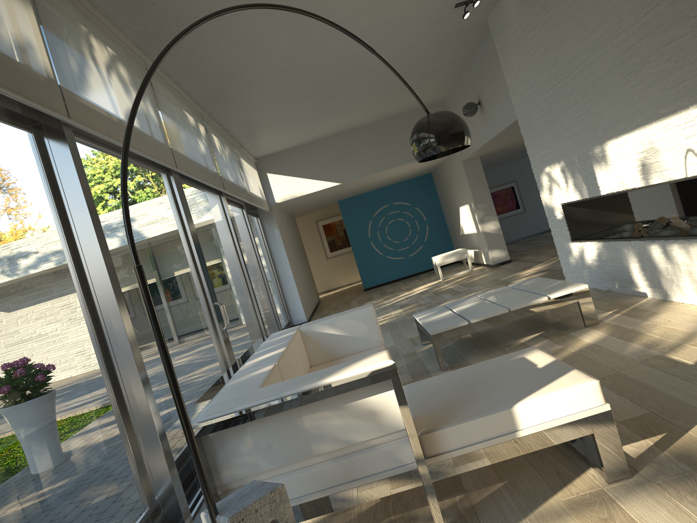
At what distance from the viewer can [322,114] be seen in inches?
346

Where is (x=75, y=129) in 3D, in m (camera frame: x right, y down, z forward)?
(-1.44, -0.66, 3.19)

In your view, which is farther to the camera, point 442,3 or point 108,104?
point 442,3

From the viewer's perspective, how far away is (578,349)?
3.97 meters

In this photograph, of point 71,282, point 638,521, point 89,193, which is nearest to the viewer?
point 638,521

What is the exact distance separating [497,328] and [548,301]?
3.26 ft

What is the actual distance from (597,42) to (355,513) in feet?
12.1

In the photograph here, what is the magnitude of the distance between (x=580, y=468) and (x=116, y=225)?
262 cm

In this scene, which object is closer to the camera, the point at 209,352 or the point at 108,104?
the point at 108,104

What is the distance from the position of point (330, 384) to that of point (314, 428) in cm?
18

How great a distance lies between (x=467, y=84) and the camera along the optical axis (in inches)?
345

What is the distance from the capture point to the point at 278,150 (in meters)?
10.4

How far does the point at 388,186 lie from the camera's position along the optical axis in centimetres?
1405

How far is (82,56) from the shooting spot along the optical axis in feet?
11.4

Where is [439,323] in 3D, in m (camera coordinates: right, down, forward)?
(0.71, 0.55, 4.73)

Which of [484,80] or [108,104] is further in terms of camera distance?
[484,80]

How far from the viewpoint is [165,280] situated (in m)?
3.95

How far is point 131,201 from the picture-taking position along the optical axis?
12.3 ft

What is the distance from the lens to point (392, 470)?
7.07ft

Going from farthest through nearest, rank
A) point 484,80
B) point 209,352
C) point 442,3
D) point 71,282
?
point 484,80, point 442,3, point 209,352, point 71,282

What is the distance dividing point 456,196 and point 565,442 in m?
9.71

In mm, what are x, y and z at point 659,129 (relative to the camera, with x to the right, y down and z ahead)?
(2046, -816, 3973)

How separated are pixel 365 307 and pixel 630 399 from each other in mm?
1818
